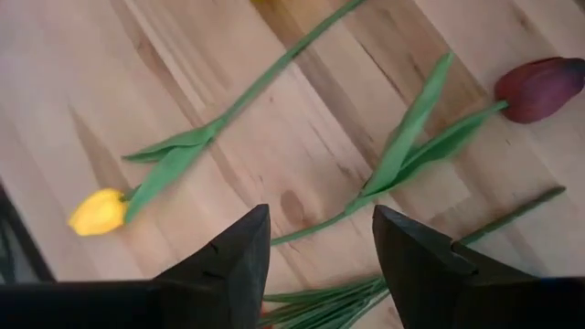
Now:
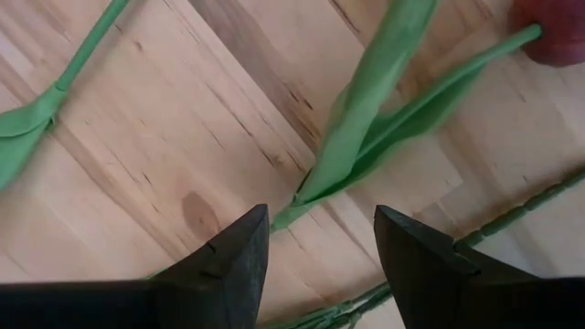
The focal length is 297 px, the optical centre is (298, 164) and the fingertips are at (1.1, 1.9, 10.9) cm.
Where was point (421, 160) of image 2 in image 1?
[442, 177]
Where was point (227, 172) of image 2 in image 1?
[313, 177]
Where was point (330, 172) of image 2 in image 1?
[380, 179]
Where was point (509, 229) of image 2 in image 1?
[503, 228]
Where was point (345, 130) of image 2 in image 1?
[391, 153]
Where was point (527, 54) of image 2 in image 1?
[506, 116]
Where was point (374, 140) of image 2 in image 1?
[409, 160]
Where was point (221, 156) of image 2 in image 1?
[311, 167]
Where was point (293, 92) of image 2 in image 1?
[361, 131]
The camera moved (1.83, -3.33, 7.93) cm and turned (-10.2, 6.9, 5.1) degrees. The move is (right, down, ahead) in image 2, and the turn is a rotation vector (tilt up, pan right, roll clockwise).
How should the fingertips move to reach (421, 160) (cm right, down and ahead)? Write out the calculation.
Match in image 1: (442, 177)
Lens distortion: small
With the camera's turn undone = (442, 177) rotated by (10.2, -6.9, -5.1) degrees = (400, 114)
Parallax in y = 114 − 160 = -46 px
Pixels from centre = 114 − 164 = -50 px
Depth = (focal length × move down − pixels from centre × move ahead) / parallax = (297 × (-3.33) − (-50) × 7.93) / (-46) = (-989.01 − (-396.5)) / (-46) = -592.51 / (-46) = 12.9 cm
Right of the camera = (x − centre x) × depth / focal length = (421 − 298) × 12.9 / 297 = 5.3 cm
Down from the camera = (y − centre y) × depth / focal length = (160 − 164) × 12.9 / 297 = -0.2 cm
Offset = (right, down, depth) − fingertips = (5.3, -0.2, 12.9) − (1.1, 1.9, 10.9) = (4.2, -2.1, 2.0) cm
If I closed now, would that point be between the fingertips? no
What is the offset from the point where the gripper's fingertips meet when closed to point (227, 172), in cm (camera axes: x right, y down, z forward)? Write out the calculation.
Match in image 1: (313, 177)
Lens distortion: small
With the camera's turn undone = (313, 177) rotated by (10.2, -6.9, -5.1) degrees = (276, 124)
Parallax in x = 276 − 227 = 49 px
Pixels from centre = 276 − 298 = -22 px
Depth = (focal length × move right − pixels from centre × move ahead) / parallax = (297 × 1.83 − (-22) × 7.93) / 49 = (543.51 − (-174.46)) / 49 = 717.97 / 49 = 14.7 cm
Right of the camera = (x − centre x) × depth / focal length = (227 − 298) × 14.7 / 297 = -3.5 cm
Down from the camera = (y − centre y) × depth / focal length = (172 − 164) × 14.7 / 297 = 0.4 cm
Offset = (right, down, depth) − fingertips = (-3.5, 0.4, 14.7) − (1.1, 1.9, 10.9) = (-4.6, -1.5, 3.8) cm
If I closed now, would that point be between the fingertips? no
